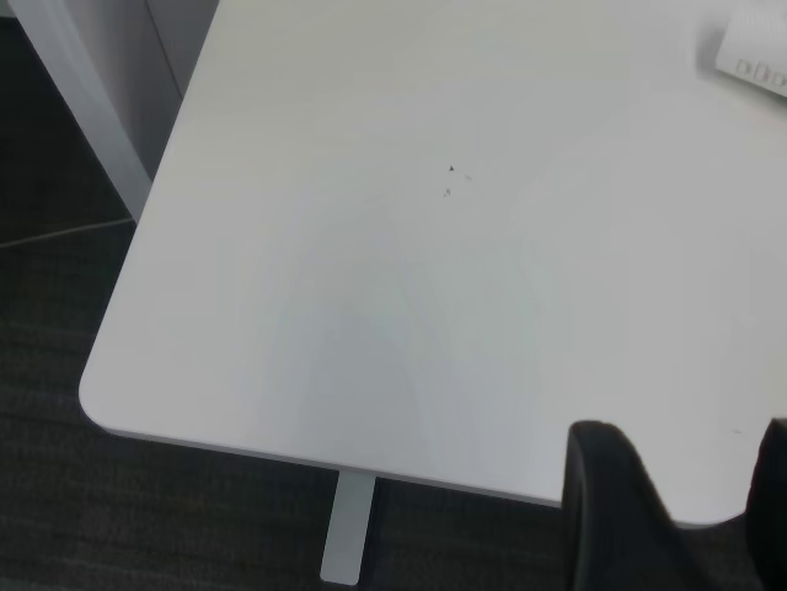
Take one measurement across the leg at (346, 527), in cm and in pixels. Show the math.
Physical size: about 7.0 cm
Endpoints: (329, 525), (366, 531)
Size in pixels = sqrt((366 - 329)^2 + (531 - 525)^2) = 37 px
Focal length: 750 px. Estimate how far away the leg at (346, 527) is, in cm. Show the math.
Depth = focal length * physical size / size in pixels = 750 * 7.0 / 37 = 141.9 cm
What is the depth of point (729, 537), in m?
1.406
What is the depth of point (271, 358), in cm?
51.9
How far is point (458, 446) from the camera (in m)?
0.492
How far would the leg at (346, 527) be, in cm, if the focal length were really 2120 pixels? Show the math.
Depth = focal length * physical size / size in pixels = 2120 * 7.0 / 37 = 401.1 cm
